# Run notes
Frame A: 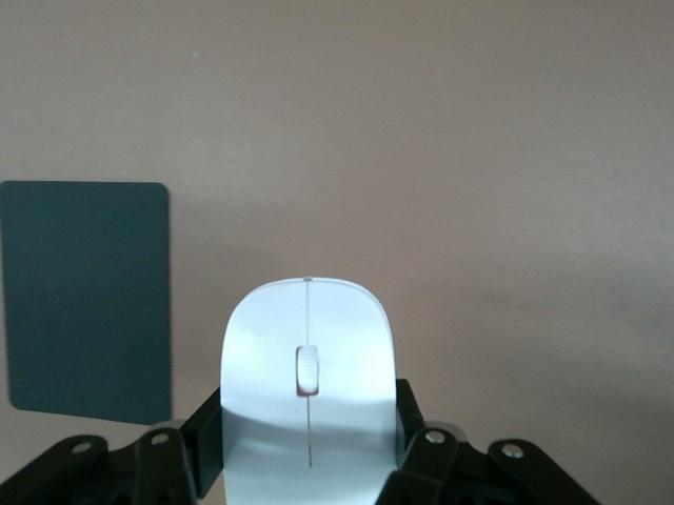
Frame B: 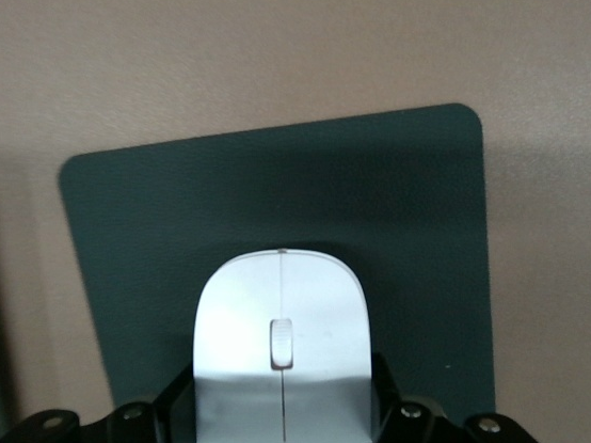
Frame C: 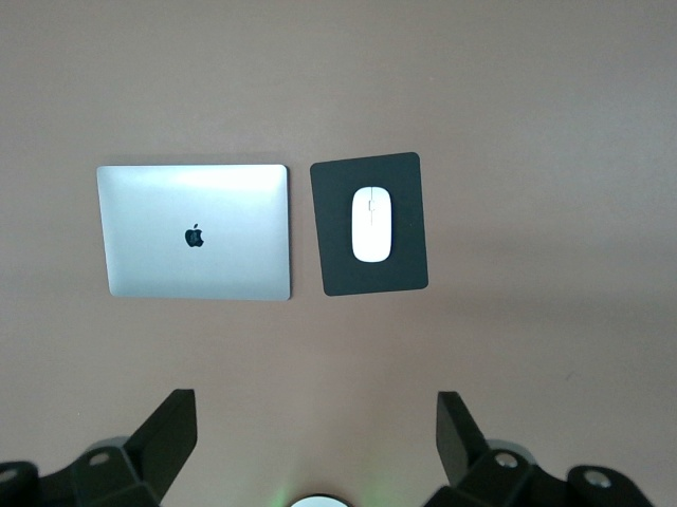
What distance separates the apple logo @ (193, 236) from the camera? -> Around 64.2 centimeters.
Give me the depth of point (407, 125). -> It's 59.7 centimeters away.
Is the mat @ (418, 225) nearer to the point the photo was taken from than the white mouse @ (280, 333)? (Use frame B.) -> no
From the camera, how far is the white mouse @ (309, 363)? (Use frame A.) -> 12.8 centimeters or so.
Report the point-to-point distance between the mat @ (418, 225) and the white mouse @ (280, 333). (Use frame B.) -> About 7.2 centimeters, straight-line.
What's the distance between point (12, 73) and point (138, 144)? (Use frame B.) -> That's roughly 5.1 centimeters.
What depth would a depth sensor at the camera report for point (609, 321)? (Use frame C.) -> About 62.6 centimeters.
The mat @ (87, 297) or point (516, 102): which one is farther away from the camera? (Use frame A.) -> Farther: the mat @ (87, 297)
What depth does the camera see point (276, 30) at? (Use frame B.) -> About 15.2 centimeters.
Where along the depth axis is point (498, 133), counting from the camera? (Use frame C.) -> Point (498, 133) sits about 58.9 centimeters away.
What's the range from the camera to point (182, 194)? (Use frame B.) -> 16.2 centimeters, roughly.
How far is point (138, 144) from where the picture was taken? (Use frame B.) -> About 16.0 centimeters.
